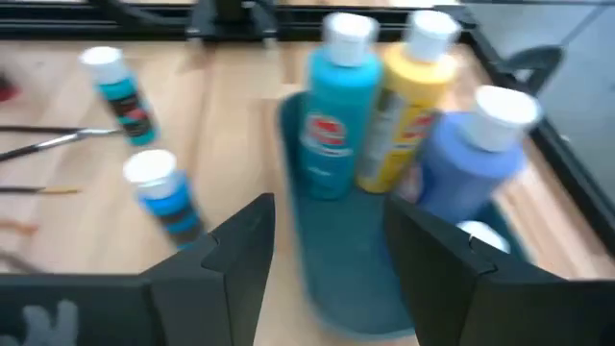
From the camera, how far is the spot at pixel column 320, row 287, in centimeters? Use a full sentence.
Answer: From the lens, the spot at pixel column 320, row 287 is about 25.2 cm away.
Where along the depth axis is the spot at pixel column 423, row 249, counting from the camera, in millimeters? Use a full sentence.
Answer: The camera sees the spot at pixel column 423, row 249 at a depth of 76 mm.
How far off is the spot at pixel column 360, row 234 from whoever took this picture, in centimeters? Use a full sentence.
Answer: The range from the camera to the spot at pixel column 360, row 234 is 28.2 cm.
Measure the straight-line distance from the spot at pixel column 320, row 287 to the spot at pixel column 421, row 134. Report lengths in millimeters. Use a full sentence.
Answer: distance from the spot at pixel column 320, row 287 to the spot at pixel column 421, row 134 is roughly 146 mm
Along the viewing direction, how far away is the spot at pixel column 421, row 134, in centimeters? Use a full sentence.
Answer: The spot at pixel column 421, row 134 has a depth from the camera of 24.1 cm.
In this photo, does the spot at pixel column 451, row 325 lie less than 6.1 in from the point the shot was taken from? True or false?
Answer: true
